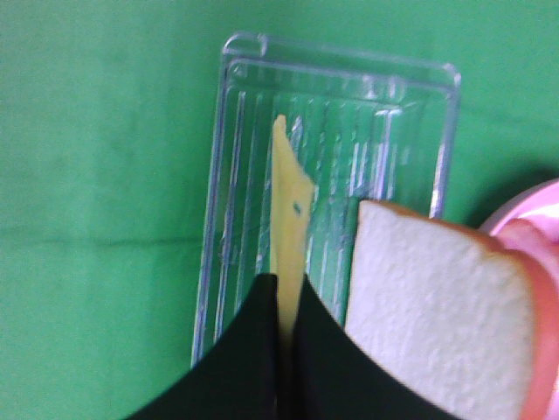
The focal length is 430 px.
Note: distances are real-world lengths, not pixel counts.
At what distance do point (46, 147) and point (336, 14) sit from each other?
0.19 metres

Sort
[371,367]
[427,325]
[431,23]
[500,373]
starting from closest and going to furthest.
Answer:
1. [371,367]
2. [500,373]
3. [427,325]
4. [431,23]

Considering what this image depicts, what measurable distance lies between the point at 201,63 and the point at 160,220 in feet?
0.32

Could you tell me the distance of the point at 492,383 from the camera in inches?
7.08

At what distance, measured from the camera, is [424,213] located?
30.1 cm

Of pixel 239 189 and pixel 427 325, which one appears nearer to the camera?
pixel 427 325

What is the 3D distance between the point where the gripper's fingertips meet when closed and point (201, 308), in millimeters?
164

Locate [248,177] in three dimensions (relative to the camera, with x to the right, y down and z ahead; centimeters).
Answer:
(-1.8, -0.8, 27.0)

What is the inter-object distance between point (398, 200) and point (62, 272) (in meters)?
0.22

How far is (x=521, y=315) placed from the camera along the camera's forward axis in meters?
0.17

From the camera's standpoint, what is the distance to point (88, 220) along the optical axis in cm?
25.2

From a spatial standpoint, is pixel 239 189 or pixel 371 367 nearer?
pixel 371 367

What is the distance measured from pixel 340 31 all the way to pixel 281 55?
41 millimetres

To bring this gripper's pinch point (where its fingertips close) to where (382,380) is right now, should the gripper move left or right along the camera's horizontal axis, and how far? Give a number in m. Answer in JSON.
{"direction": "right", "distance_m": 0.017}

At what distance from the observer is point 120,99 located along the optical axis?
0.25 metres

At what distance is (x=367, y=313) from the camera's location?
0.26 meters

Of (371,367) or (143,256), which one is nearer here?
(371,367)

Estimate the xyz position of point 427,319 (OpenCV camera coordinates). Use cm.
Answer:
(7.5, 6.4, 21.7)

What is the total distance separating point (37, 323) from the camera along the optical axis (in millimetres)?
252

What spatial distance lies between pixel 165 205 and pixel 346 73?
140 millimetres

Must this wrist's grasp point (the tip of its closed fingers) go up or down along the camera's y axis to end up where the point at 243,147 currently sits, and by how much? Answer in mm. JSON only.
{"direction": "up", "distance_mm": 59}

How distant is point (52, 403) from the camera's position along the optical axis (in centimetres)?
25.8

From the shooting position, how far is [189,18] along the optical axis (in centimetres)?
25.2

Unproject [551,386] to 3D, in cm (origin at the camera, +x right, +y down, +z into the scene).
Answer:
(10.8, 7.7, 17.1)

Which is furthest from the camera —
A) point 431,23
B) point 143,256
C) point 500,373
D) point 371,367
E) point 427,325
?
point 431,23

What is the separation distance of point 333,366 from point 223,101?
210 millimetres

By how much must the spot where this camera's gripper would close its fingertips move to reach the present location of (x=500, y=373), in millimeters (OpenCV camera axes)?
(91, 42, 56)
